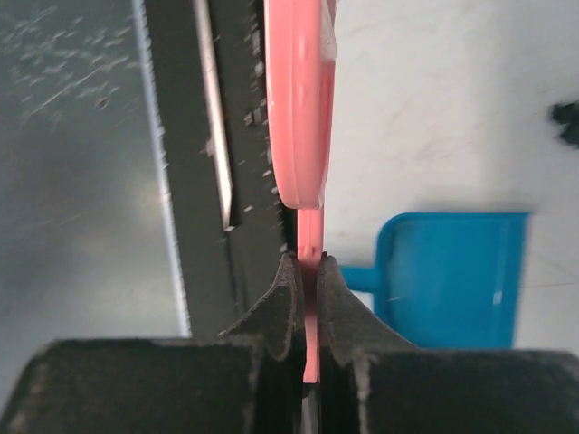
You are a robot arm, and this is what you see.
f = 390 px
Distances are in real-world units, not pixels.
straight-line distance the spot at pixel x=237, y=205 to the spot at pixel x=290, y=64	31 centimeters
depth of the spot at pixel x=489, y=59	28 centimeters
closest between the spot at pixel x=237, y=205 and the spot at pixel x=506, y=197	The spot at pixel x=506, y=197
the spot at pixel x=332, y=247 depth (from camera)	35 centimeters
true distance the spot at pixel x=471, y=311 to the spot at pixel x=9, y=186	54 centimeters
